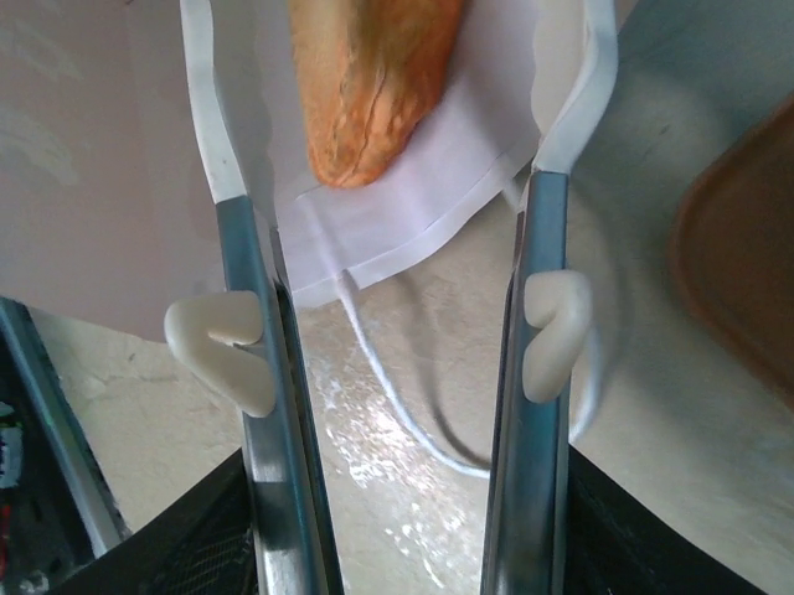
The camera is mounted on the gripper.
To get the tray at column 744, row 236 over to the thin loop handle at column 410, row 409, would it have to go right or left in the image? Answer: left
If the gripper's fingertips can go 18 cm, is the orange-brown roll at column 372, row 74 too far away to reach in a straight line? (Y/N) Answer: N
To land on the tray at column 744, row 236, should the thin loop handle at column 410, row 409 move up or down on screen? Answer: up
